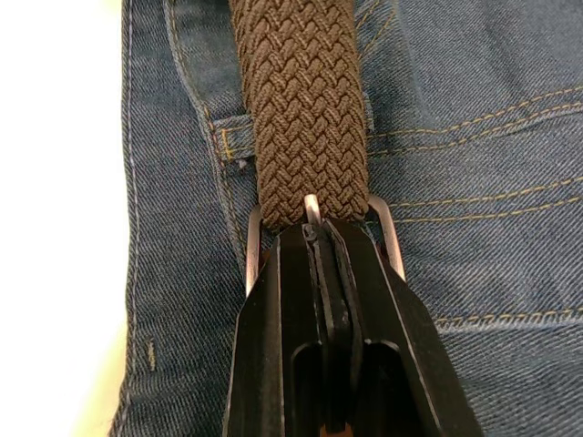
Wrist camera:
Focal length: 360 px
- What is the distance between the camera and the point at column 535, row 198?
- 9.8 cm from the camera.
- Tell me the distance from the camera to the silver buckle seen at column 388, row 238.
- I'd estimate 8.7 cm.
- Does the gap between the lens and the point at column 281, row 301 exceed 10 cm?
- no
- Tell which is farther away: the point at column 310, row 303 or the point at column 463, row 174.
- That would be the point at column 463, row 174.
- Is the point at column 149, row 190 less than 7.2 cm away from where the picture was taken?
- no
